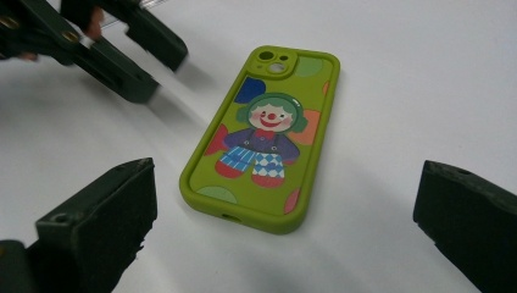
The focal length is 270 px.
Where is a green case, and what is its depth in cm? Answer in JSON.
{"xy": [246, 180], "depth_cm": 15.3}
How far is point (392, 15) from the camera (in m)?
0.265
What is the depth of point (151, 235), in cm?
15.0
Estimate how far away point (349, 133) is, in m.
0.179
